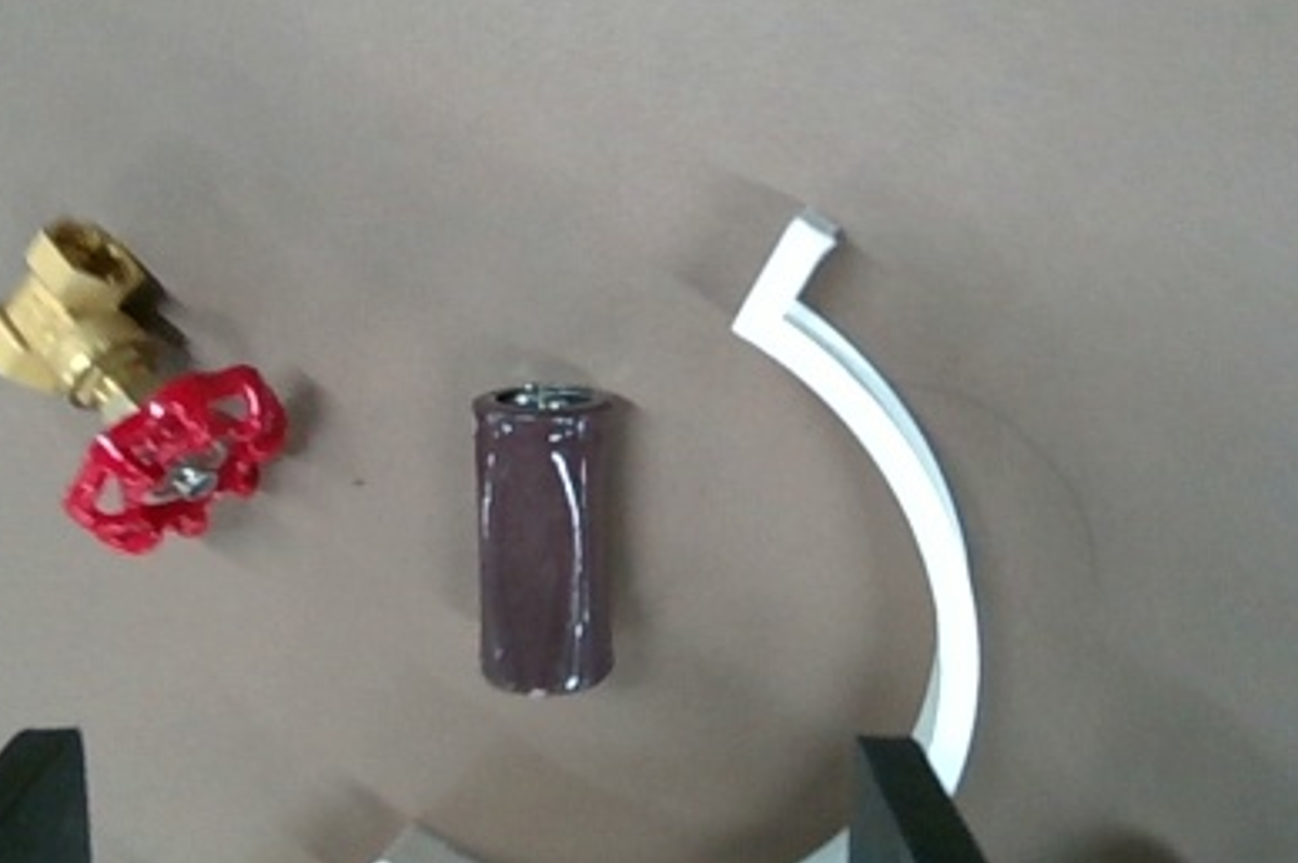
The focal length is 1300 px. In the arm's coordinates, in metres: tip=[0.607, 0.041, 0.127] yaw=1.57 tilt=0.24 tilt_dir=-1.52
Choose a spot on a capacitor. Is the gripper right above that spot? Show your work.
Capacitor: at (546, 540)
Spot straight below the gripper: (645, 534)
Gap right in the picture ≈ -0.017 m
Gap up in the picture ≈ 0.003 m
Picture right, in the arm's axes = (cos(yaw), sin(yaw)) = (cos(1.57), sin(1.57)) = (0.001, 1.000)
Picture up, in the arm's axes = (-sin(yaw), cos(yaw)) = (-1.000, 0.001)
Move = gap right * picture right + gap up * picture up = -0.017 * (0.001, 1.000) + 0.003 * (-1.000, 0.001) = (-0.003, -0.017) m
Goal = tip + move = (0.607, 0.041) + (-0.003, -0.017) = (0.604, 0.024) m
Length of the move = sqrt((-0.003)^2 + (-0.017)^2) = 0.017 m
Lined up (within 0.02 m)? 0.017 < 0.02, so yes
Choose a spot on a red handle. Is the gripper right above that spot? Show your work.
Red handle: at (182, 459)
Spot straight below the gripper: (645, 534)
Gap right in the picture ≈ -0.095 m
Gap up in the picture ≈ 0.021 m
Picture right, in the arm's axes = (cos(yaw), sin(yaw)) = (cos(1.57), sin(1.57)) = (0.001, 1.000)
Picture up, in the arm's axes = (-sin(yaw), cos(yaw)) = (-1.000, 0.001)
Move = gap right * picture right + gap up * picture up = -0.095 * (0.001, 1.000) + 0.021 * (-1.000, 0.001) = (-0.021, -0.095) m
Goal = tip + move = (0.607, 0.041) + (-0.021, -0.095) = (0.586, -0.054) m
Length of the move = sqrt((-0.021)^2 + (-0.095)^2) = 0.097 m
Lined up (within 0.02 m)? 0.097 >= 0.02, so no
